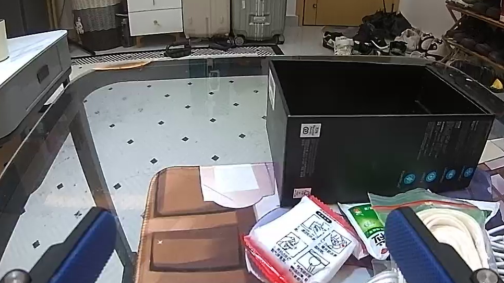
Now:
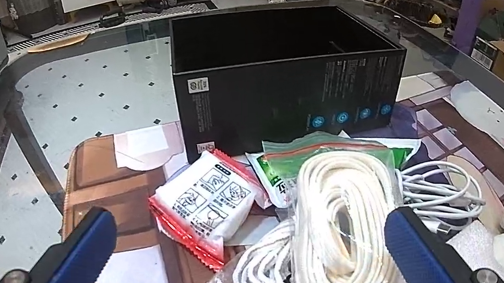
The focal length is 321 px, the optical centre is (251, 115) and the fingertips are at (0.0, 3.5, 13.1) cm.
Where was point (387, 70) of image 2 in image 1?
[477, 134]
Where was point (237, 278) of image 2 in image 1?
out of view
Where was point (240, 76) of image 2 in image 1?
[349, 126]
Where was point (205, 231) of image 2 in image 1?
[304, 276]
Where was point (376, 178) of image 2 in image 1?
[471, 237]
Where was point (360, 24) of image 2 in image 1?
[450, 86]
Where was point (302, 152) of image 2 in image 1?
[406, 207]
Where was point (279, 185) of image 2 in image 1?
[375, 237]
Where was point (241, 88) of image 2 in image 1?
[348, 138]
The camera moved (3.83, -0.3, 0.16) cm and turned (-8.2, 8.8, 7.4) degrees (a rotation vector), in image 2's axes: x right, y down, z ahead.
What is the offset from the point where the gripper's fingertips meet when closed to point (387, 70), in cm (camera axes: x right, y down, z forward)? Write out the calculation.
Match in image 1: (477, 134)
Lens distortion: too large to triangulate
Depth ~ 23.0 cm
Right of the camera ~ 10.5 cm
Down from the camera ~ -3.5 cm
From the fingertips = (right, down, depth) - fingertips = (10.5, -3.5, 23.0) - (0.0, 3.5, 13.1) = (10.5, -7.0, 9.9) cm
Between the fingers? no
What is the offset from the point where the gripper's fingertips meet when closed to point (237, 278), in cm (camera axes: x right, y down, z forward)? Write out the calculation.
Match in image 1: out of view, so can't triangulate
Depth ~ 14.8 cm
Right of the camera ~ -0.7 cm
Down from the camera ~ 8.2 cm
From the fingertips = (right, down, depth) - fingertips = (-0.7, 8.2, 14.8) - (0.0, 3.5, 13.1) = (-0.7, 4.7, 1.7) cm
Between the fingers? no
